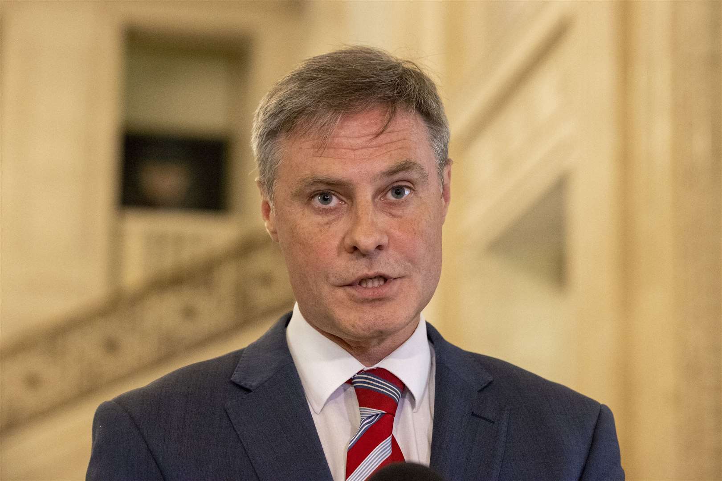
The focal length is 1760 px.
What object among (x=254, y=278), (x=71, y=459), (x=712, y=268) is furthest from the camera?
(x=254, y=278)

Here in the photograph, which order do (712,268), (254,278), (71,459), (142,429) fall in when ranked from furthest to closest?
(254,278) > (71,459) > (712,268) > (142,429)

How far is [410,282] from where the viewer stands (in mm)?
3428

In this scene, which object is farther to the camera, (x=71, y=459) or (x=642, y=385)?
(x=71, y=459)

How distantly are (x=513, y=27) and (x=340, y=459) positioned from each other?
30.8 ft

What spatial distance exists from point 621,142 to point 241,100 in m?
15.7

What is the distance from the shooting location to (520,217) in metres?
12.7

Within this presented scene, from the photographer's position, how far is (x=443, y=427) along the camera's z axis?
351cm

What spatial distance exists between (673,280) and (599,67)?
6.14ft

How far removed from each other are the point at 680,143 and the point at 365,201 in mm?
4670

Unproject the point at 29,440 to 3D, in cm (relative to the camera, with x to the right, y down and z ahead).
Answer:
(-346, 209, 1833)

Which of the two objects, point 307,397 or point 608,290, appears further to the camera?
point 608,290

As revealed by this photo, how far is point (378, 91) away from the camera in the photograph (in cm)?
358

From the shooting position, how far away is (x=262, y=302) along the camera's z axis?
2073 cm

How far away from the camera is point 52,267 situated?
21.0 m

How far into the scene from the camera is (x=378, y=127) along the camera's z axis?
350 centimetres

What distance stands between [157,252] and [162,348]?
2300 millimetres

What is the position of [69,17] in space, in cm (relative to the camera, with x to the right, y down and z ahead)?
(-366, -280, 2205)

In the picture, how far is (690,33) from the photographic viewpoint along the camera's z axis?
25.7ft

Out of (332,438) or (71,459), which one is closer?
(332,438)

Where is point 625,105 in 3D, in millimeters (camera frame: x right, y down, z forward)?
(1319, -673, 8781)

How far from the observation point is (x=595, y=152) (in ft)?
29.9

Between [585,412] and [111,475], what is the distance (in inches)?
41.8
